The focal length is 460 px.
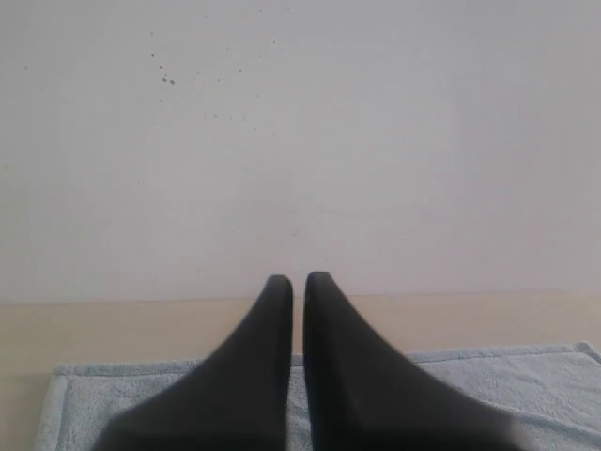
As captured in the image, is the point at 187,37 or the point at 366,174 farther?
the point at 366,174

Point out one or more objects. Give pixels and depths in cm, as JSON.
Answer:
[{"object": "towel", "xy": [527, 384], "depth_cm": 58.6}]

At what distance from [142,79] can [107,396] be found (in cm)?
35.4

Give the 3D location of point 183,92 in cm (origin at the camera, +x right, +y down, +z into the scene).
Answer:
(-14.4, -14.0, 58.0)

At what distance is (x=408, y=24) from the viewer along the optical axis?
625 mm

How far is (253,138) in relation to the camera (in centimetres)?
62.7

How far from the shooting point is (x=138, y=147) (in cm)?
58.8

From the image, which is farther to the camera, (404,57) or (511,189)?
(511,189)

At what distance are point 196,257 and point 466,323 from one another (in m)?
0.43

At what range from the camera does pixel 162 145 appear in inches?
23.44

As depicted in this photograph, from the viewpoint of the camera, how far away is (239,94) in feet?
1.97

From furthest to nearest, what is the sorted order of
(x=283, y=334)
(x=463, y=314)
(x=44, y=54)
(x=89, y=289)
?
1. (x=463, y=314)
2. (x=89, y=289)
3. (x=44, y=54)
4. (x=283, y=334)

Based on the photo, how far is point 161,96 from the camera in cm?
57.4

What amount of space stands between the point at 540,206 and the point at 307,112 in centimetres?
46.9

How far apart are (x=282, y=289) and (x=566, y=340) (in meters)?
0.77

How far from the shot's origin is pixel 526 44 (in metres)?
0.68

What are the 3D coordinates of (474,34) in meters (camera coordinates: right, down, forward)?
(0.248, -0.239, 0.656)

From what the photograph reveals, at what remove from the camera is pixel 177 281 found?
671 millimetres
